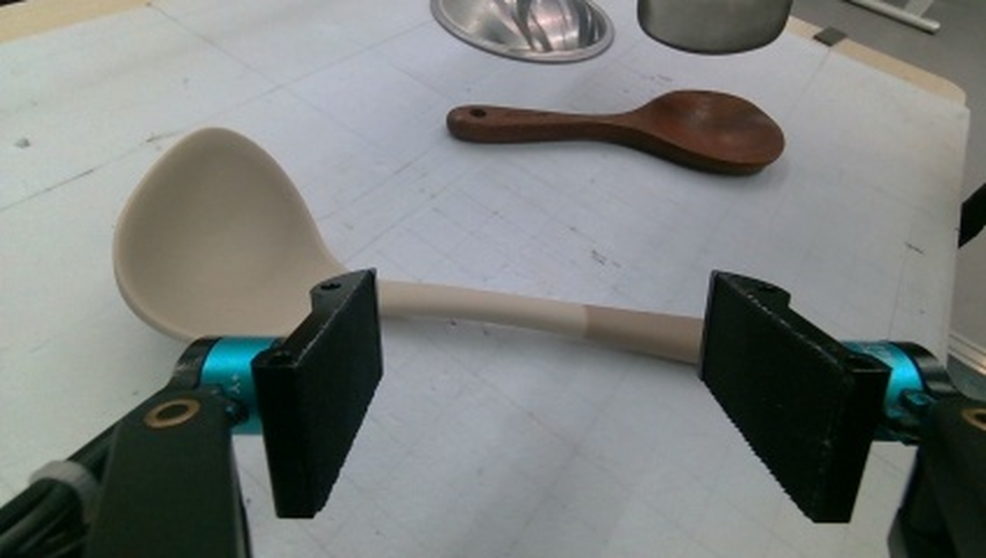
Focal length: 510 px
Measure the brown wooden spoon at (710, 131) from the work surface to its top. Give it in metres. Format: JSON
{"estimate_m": 0.015}
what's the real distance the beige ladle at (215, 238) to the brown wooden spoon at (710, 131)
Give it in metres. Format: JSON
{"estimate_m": 0.291}
